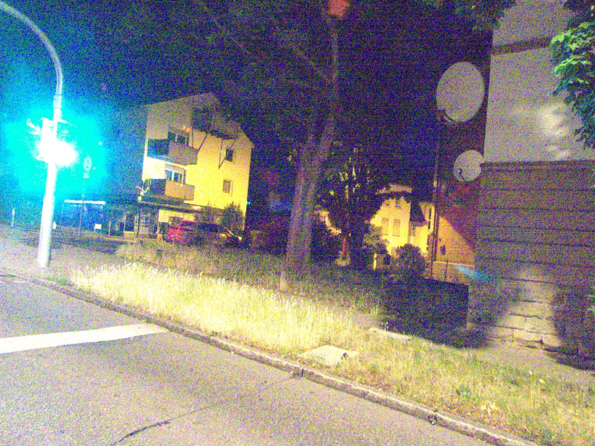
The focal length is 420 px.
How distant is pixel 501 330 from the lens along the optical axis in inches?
265

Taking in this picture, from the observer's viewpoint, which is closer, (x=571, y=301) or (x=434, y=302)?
(x=571, y=301)

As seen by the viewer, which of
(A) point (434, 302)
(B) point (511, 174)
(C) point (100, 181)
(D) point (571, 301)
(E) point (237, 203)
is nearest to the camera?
(D) point (571, 301)

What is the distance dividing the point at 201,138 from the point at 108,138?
22.0ft

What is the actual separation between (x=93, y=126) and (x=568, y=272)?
117 ft

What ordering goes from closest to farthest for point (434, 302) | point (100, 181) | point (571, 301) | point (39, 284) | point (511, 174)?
point (571, 301)
point (511, 174)
point (39, 284)
point (434, 302)
point (100, 181)

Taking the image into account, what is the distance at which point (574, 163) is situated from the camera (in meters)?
6.34

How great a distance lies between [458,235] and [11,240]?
18.4m

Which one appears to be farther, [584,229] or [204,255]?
[204,255]

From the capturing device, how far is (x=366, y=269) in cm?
1760

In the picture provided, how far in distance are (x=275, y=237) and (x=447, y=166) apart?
32.1 ft

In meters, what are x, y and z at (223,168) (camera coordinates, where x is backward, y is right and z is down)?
(-36.35, -6.28, -4.42)

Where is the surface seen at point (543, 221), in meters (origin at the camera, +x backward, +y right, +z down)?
(-6.52, 4.01, -0.03)

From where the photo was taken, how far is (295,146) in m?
23.9

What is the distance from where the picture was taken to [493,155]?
23.3ft

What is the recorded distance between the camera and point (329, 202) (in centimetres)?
2188

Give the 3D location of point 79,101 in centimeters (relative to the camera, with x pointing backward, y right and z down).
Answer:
(-3714, -1833, -983)

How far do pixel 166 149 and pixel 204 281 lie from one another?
23.4m

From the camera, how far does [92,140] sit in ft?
116

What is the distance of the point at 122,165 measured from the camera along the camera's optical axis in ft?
104

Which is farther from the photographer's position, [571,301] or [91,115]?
[91,115]

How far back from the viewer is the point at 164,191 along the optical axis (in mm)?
30041

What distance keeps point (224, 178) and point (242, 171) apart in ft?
7.43
